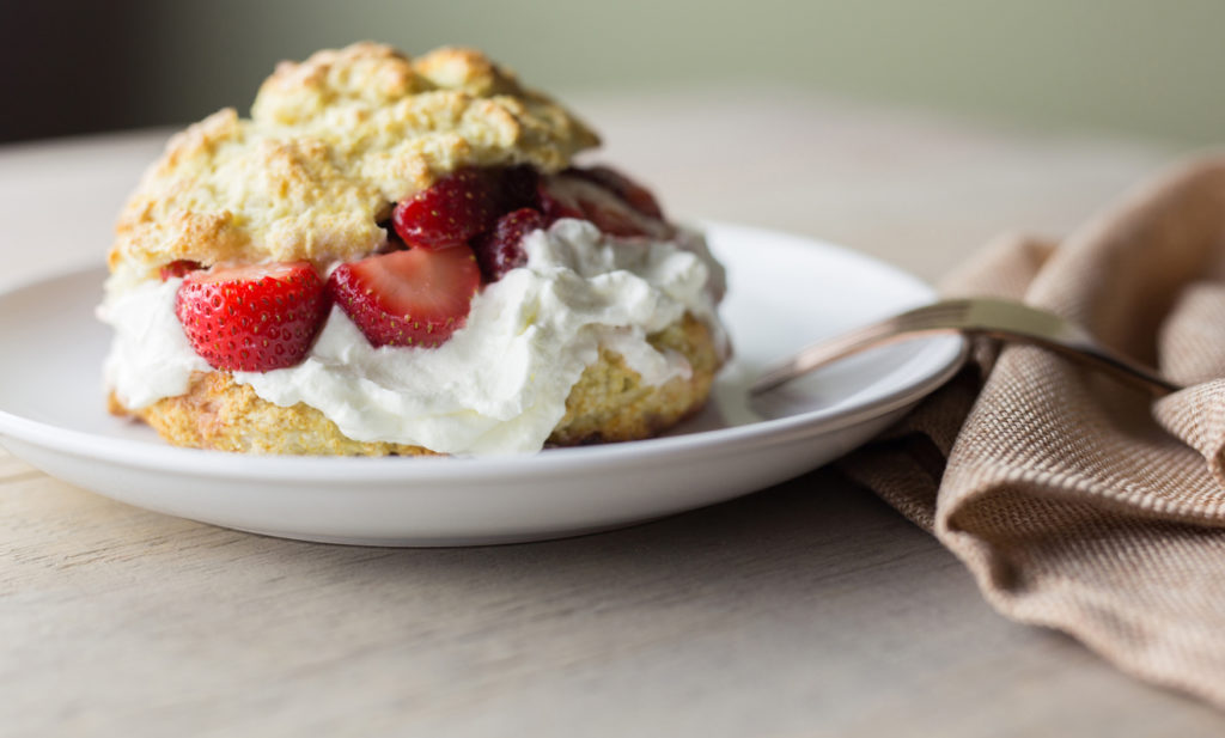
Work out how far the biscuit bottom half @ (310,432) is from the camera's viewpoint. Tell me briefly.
0.279 m or so.
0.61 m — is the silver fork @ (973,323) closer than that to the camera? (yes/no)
yes
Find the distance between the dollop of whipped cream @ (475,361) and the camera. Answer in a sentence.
It's roughly 0.280 m from the lens.
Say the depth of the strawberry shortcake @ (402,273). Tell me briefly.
About 0.283 m from the camera.
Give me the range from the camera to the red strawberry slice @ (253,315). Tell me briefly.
0.273 m from the camera.
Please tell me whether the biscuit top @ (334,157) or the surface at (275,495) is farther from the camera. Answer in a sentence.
The biscuit top @ (334,157) is more distant.
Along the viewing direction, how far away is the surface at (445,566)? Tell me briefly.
0.267 m or so.
